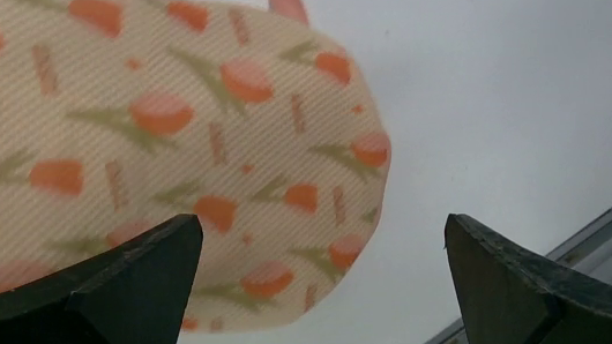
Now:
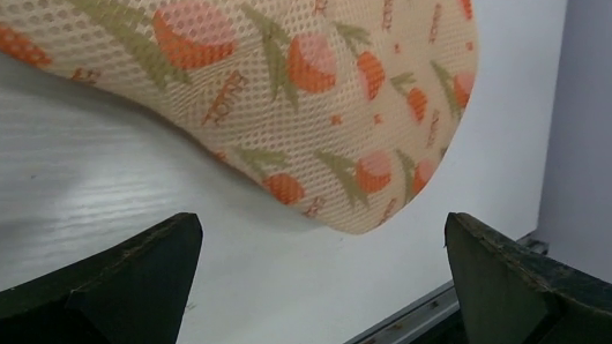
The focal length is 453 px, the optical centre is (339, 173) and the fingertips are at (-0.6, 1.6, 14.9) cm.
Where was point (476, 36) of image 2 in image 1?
[367, 93]
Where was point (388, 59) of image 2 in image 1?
[238, 185]
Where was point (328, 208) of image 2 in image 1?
[231, 323]
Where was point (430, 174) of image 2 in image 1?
[361, 243]
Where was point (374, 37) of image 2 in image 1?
[208, 179]
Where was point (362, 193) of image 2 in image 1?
[262, 299]
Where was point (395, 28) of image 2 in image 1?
[236, 154]
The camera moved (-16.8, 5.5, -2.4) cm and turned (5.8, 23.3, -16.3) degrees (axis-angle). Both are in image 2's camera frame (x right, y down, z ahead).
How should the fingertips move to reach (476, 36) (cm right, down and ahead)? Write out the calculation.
Match in image 1: (367, 93)
Lens distortion: small
Without the rotation = (367, 93) rotated by (-5.8, -23.3, 16.3) degrees = (196, 121)
Parallax in x = 196 - 476 = -280 px
Pixels from centre = 196 - 339 = -143 px
Depth = (focal length * move right - pixels from centre * move ahead) / parallax = (453 * (-16.8) - (-143) * (-2.4)) / (-280) = (-7610.4 - 343.2) / (-280) = -7953.6 / (-280) = 28.4 cm
Right of the camera = (x - centre x) * depth / focal length = (476 - 339) * 28.4 / 453 = 8.6 cm
Down from the camera = (y - centre y) * depth / focal length = (36 - 173) * 28.4 / 453 = -8.6 cm
From the fingertips = (right, down, depth) - fingertips = (8.6, -8.6, 28.4) - (-0.6, 1.6, 14.9) = (9.2, -10.2, 13.5) cm
Between the fingers? no
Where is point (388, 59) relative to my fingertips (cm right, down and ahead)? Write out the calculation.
Match in image 1: (238, 185)
Lens distortion: small
Without the rotation = (238, 185) rotated by (-5.8, -23.3, 16.3) degrees = (7, 173)
Parallax in x = 7 - 388 = -381 px
Pixels from centre = 7 - 339 = -332 px
Depth = (focal length * move right - pixels from centre * move ahead) / parallax = (453 * (-16.8) - (-332) * (-2.4)) / (-381) = (-7610.4 - 796.8) / (-381) = -8407.2 / (-381) = 22.1 cm
Right of the camera = (x - centre x) * depth / focal length = (388 - 339) * 22.1 / 453 = 2.4 cm
Down from the camera = (y - centre y) * depth / focal length = (59 - 173) * 22.1 / 453 = -5.6 cm
From the fingertips = (right, down, depth) - fingertips = (2.4, -5.6, 22.1) - (-0.6, 1.6, 14.9) = (3.0, -7.2, 7.2) cm
Between the fingers? no
